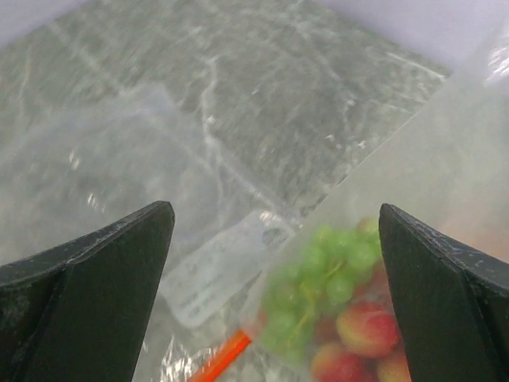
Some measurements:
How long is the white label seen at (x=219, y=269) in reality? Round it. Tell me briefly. It measures roughly 0.13 metres.
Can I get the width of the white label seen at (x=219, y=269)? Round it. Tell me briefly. 0.05 metres
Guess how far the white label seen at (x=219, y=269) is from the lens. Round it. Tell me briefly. The white label seen at (x=219, y=269) sits about 0.34 metres away.
